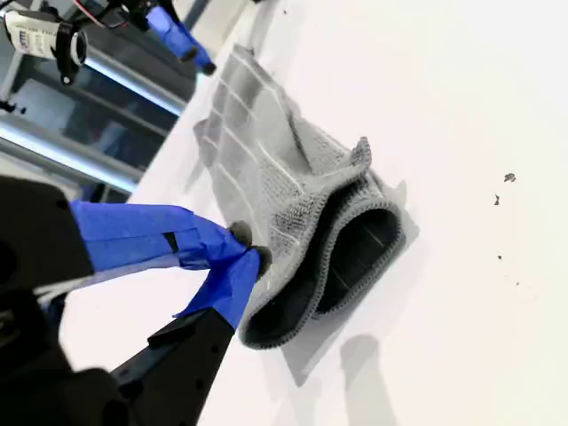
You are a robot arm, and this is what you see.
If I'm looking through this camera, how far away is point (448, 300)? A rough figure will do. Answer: 14 centimeters
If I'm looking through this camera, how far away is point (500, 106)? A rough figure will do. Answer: 15 centimeters
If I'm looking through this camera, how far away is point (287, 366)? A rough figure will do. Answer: 20 centimeters
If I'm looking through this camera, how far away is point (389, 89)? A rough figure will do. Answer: 22 centimeters
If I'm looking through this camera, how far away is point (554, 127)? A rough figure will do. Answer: 13 centimeters
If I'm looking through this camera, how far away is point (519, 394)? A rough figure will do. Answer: 11 centimeters
